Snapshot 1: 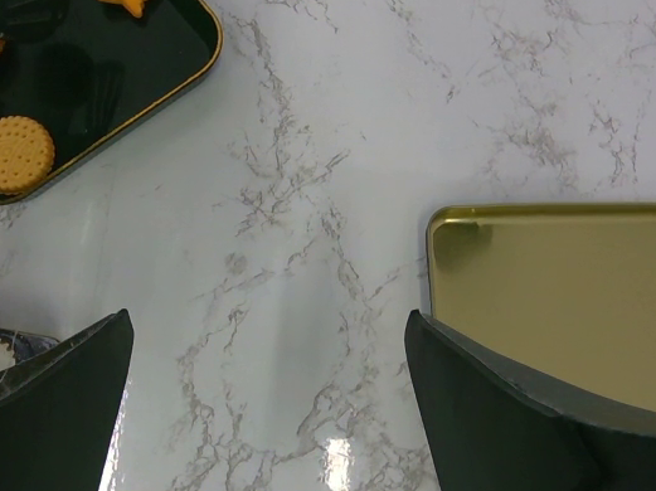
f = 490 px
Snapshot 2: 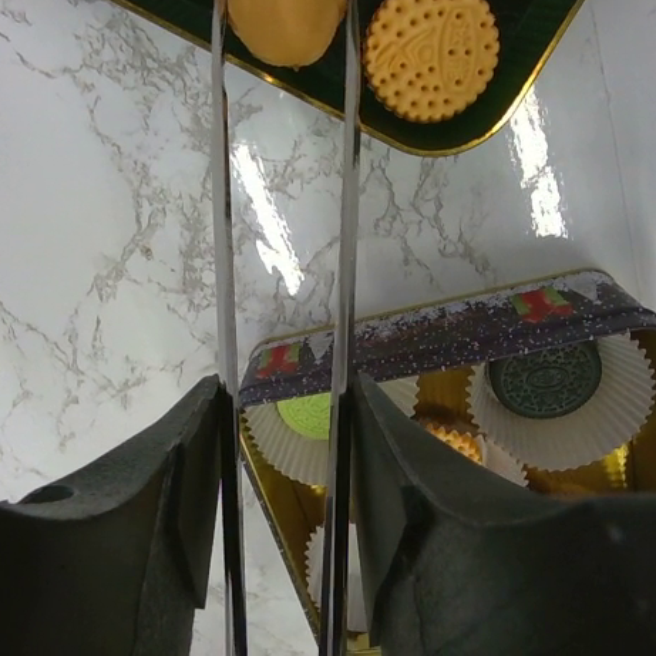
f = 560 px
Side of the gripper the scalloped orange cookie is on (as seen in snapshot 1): left
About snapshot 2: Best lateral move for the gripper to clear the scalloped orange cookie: left.
